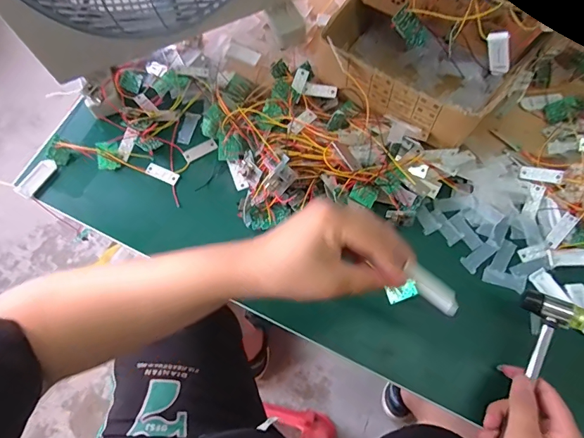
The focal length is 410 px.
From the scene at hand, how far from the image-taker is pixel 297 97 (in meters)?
0.546

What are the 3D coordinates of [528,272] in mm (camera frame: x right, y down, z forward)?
(282, 63, 488)

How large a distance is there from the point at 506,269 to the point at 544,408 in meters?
0.156

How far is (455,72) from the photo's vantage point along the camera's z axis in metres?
0.551

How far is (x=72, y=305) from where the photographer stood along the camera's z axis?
0.354m

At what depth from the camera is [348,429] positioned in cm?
110.5

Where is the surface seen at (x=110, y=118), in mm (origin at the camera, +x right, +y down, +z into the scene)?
(-261, -144, 588)

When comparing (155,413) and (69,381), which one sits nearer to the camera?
(155,413)

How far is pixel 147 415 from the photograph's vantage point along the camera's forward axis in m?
0.566

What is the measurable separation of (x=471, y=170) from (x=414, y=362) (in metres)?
0.248

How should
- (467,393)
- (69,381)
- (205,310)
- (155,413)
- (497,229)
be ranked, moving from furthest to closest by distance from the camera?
(69,381) > (155,413) > (497,229) > (467,393) > (205,310)

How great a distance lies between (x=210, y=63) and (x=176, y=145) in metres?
0.140

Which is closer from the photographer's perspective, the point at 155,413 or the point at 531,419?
the point at 531,419

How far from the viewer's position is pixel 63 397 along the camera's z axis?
3.711 ft

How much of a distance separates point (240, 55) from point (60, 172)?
0.297 m

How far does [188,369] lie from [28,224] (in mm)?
1024

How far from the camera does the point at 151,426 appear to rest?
560 millimetres

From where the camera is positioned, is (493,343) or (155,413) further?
(155,413)

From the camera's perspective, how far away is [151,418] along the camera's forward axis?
56.2 cm

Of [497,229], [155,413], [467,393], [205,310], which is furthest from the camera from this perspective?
[155,413]

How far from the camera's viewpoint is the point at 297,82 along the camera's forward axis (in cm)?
54.5

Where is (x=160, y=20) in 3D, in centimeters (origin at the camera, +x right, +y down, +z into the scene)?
(-17.0, -25.6, 52.6)

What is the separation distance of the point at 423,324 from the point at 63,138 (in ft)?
1.737
